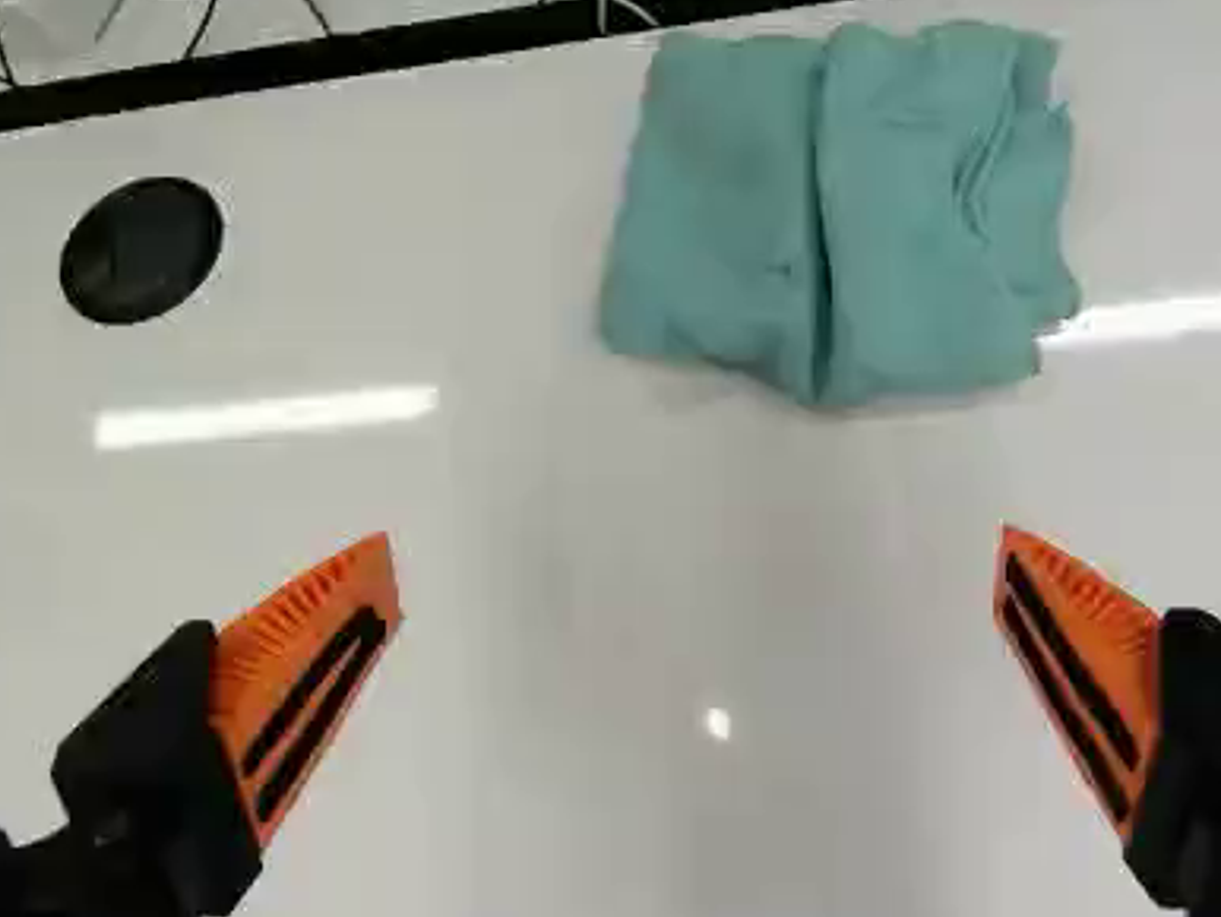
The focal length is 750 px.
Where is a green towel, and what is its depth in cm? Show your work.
Location: (836, 229)
Edge pixels: (617, 225), (1062, 207)
Size in the image = √((1062 − 617)² + (225 − 207)²) = 445 px
Actual size ≈ 21.4 cm
Distance = focal length × actual size ÷ size in the image = 750 × 21.4 ÷ 445 = 36.1 cm
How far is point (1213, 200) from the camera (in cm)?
36.5
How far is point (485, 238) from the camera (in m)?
0.390
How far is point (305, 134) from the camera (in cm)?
42.2
